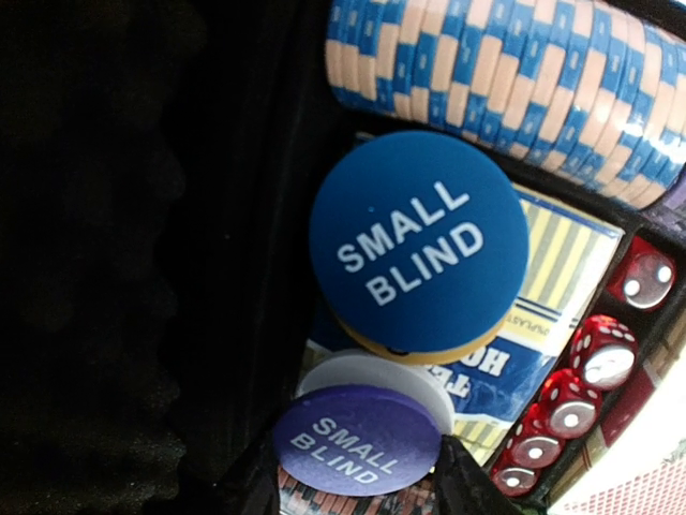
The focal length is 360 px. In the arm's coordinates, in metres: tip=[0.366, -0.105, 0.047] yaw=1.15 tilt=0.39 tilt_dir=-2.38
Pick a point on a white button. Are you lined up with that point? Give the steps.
White button: pixel (375, 370)
Going straight down, the gripper lands at: (356, 455)
Error right in the picture ≈ 0.003 m
Error up in the picture ≈ 0.027 m
Picture right, in the arm's axes = (cos(yaw), sin(yaw)) = (cos(1.15), sin(1.15)) = (0.408, 0.913)
Picture up, in the arm's axes = (-sin(yaw), cos(yaw)) = (-0.913, 0.408)
Move = error right * picture right + error up * picture up = 0.003 * (0.408, 0.913) + 0.027 * (-0.913, 0.408) = (-0.023, 0.014) m
Goal = tip + move = (0.366, -0.105) + (-0.023, 0.014) = (0.343, -0.091) m
Length of the move = sqrt((-0.023)^2 + 0.014^2) = 0.027 m
Lined up (within 0.02 m)? 0.027 >= 0.02, so no
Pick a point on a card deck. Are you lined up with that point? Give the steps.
Card deck: pixel (563, 279)
Going straight down, the gripper lands at: (356, 455)
Error right in the picture ≈ 0.046 m
Error up in the picture ≈ 0.054 m
Picture right, in the arm's axes = (cos(yaw), sin(yaw)) = (cos(1.15), sin(1.15)) = (0.408, 0.913)
Picture up, in the arm's axes = (-sin(yaw), cos(yaw)) = (-0.913, 0.408)
Move = error right * picture right + error up * picture up = 0.046 * (0.408, 0.913) + 0.054 * (-0.913, 0.408) = (-0.031, 0.064) m
Goal = tip + move = (0.366, -0.105) + (-0.031, 0.064) = (0.335, -0.041) m
Length of the move = sqrt((-0.031)^2 + 0.064^2) = 0.071 m
Lined up (within 0.02 m)? 0.071 >= 0.02, so no
